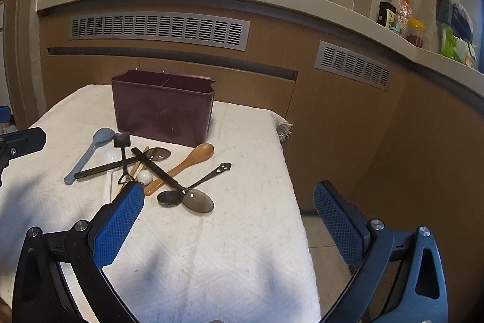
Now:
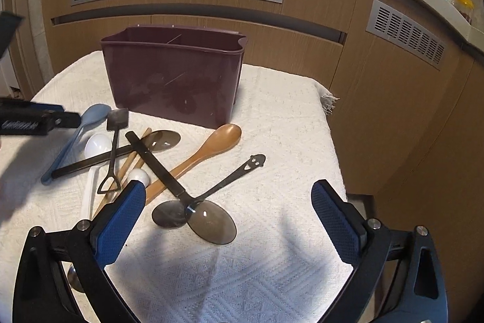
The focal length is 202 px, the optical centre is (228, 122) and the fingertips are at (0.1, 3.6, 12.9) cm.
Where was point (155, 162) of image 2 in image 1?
[156, 167]
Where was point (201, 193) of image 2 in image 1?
[189, 185]
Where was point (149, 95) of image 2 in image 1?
[144, 123]
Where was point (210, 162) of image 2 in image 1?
[192, 168]
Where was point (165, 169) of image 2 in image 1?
[163, 171]
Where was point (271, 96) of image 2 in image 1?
[235, 124]
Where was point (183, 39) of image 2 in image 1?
[171, 83]
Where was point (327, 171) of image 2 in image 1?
[277, 173]
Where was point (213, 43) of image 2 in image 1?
[192, 86]
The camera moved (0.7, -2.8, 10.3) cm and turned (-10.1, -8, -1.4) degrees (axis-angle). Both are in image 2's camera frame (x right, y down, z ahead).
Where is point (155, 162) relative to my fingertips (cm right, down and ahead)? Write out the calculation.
Same point in image 1: (156, 167)
Lens distortion: small
Corrected for the turn = (156, 167) rotated by (10.1, 8, 1.4) degrees = (187, 128)
Disparity in y = 128 - 162 = -34 px
Pixels from centre = 128 - 122 = 6 px
Depth = (focal length × move down - pixels from centre × move ahead) / disparity = (202 × (-2.8) - 6 × 10.3) / (-34) = (-565.6 - 61.8) / (-34) = -627.4 / (-34) = 18.5 cm
Right of the camera ≈ -7.1 cm
Down from the camera ≈ 3.8 cm
From the fingertips = (right, down, depth) - fingertips = (-7.1, 3.8, 18.5) - (0.1, 3.6, 12.9) = (-7.2, 0.2, 5.6) cm
Between the fingers? no
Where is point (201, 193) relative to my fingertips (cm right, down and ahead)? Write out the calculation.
Same point in image 1: (189, 185)
Lens distortion: small
Corrected for the turn = (189, 185) rotated by (10.1, 8, 1.4) degrees = (218, 146)
Disparity in y = 146 - 193 = -47 px
Pixels from centre = 146 - 122 = 24 px
Depth = (focal length × move down - pixels from centre × move ahead) / disparity = (202 × (-2.8) - 24 × 10.3) / (-47) = (-565.6 - 247.2) / (-47) = -812.8 / (-47) = 17.3 cm
Right of the camera ≈ -2.4 cm
Down from the camera ≈ 6.3 cm
From the fingertips = (right, down, depth) - fingertips = (-2.4, 6.3, 17.3) - (0.1, 3.6, 12.9) = (-2.5, 2.7, 4.4) cm
Between the fingers? no
